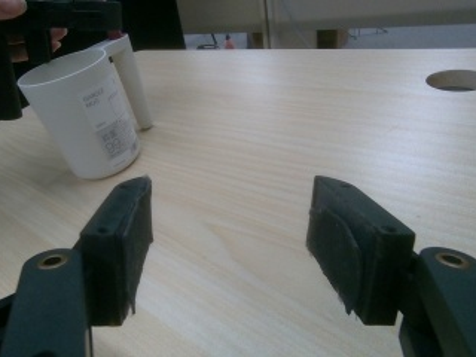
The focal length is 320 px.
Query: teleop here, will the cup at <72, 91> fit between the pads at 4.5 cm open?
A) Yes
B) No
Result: B
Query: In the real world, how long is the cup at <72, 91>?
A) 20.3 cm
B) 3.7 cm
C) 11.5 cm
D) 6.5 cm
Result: C
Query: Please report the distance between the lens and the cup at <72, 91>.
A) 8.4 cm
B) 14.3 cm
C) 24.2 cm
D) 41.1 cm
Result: C
